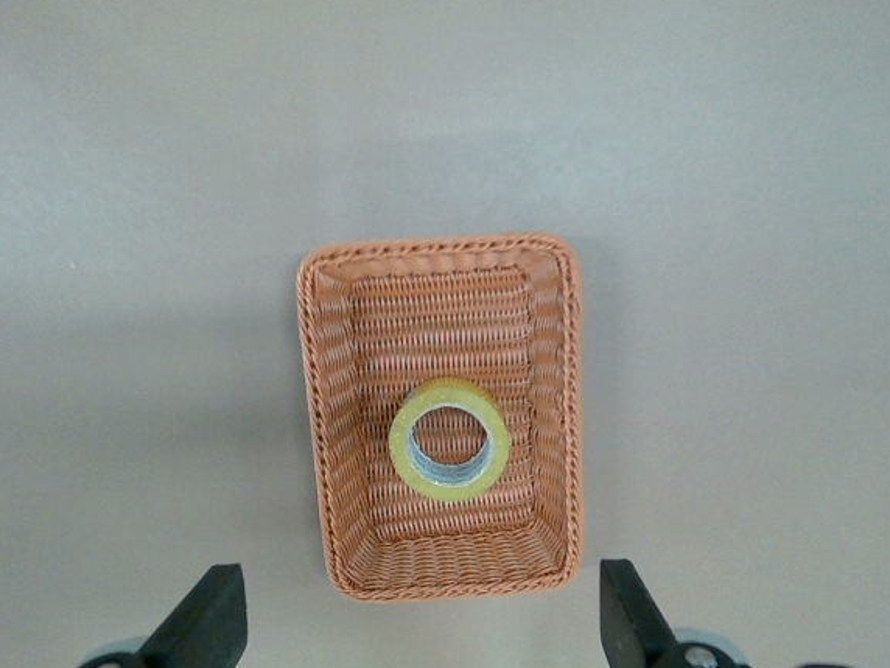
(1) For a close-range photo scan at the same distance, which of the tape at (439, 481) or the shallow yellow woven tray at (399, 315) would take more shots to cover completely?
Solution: The shallow yellow woven tray.
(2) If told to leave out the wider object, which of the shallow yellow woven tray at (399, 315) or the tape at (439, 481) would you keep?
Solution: The tape.
